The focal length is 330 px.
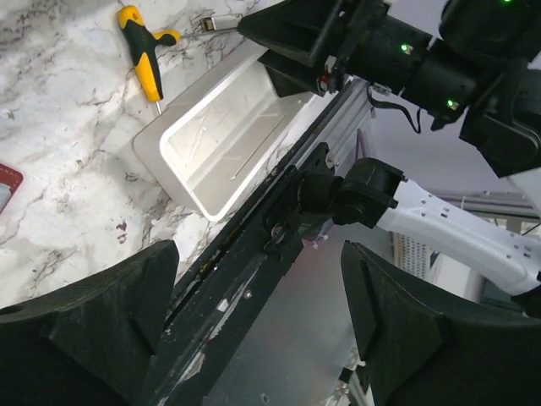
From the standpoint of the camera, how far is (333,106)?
1.941 feet

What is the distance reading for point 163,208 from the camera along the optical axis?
0.34 meters

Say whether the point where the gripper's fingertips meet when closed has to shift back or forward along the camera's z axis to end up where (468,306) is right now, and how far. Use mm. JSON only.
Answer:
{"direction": "back", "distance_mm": 72}

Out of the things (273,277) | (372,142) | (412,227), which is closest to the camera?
(412,227)

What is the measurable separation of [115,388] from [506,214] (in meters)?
0.79

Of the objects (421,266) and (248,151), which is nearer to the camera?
(248,151)

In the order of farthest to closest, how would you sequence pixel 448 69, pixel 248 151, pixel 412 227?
pixel 412 227
pixel 248 151
pixel 448 69

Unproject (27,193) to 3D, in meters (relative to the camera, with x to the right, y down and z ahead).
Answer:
(-0.182, -0.010, 0.243)

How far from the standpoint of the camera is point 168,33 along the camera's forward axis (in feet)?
1.01

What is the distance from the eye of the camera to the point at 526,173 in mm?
285

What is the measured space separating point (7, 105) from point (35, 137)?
1.01 inches

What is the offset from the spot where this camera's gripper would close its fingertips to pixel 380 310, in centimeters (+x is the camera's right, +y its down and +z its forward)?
(3.9, 1.3, -4.9)

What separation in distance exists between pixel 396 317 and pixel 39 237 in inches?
10.61

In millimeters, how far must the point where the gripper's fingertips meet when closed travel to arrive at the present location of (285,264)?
383

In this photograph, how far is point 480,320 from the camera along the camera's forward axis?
0.202 feet

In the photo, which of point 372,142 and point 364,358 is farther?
point 372,142

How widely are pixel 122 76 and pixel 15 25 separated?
77 millimetres

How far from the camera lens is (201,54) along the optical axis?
13.82 inches

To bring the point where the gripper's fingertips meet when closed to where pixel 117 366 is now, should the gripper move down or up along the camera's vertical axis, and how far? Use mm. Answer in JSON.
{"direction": "down", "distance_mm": 27}

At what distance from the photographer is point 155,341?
0.401ft

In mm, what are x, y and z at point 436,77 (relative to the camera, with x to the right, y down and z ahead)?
(132, -105, 265)

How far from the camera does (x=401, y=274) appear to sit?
0.333 feet

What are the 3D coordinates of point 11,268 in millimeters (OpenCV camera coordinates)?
(-193, 45, 241)

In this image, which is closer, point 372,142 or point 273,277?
point 273,277

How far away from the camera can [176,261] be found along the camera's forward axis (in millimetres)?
149

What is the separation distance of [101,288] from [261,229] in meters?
0.38
